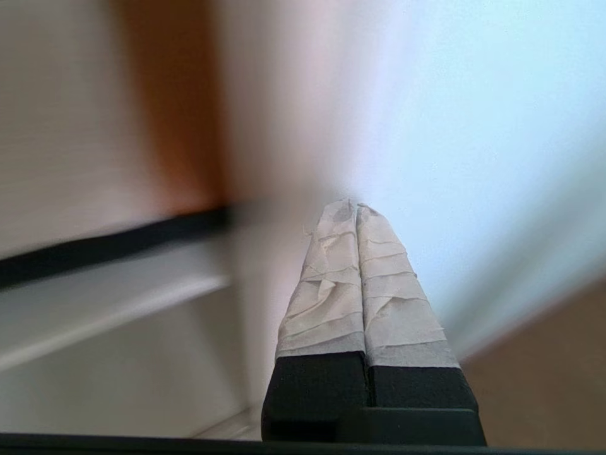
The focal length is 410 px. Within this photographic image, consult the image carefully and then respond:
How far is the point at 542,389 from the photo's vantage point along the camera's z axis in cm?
92.5

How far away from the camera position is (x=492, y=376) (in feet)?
3.049

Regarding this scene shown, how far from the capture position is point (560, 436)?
2.833 feet

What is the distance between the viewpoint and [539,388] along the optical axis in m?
0.926

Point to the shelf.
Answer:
(65, 316)

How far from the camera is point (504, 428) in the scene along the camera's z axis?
863mm

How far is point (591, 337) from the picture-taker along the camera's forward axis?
1.024m

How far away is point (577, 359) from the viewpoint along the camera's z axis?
0.984 metres

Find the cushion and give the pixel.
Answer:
(33,126)

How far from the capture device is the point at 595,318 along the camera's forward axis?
1.059 meters
